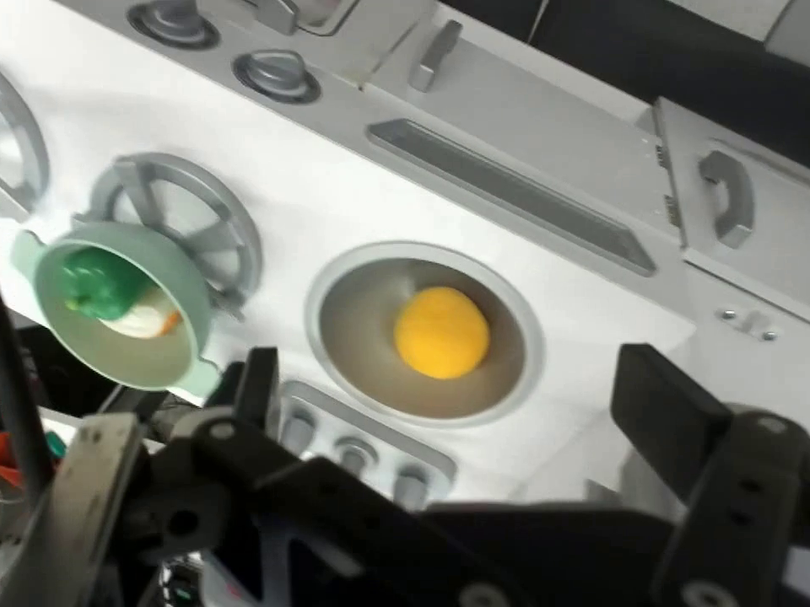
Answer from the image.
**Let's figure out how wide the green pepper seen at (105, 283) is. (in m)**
0.05

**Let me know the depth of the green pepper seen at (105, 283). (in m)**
0.37

